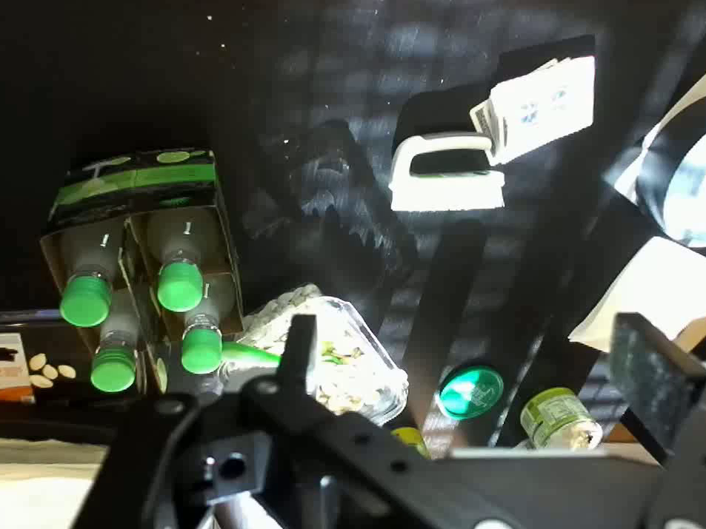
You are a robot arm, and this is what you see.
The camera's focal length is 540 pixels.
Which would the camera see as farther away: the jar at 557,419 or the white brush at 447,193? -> the jar
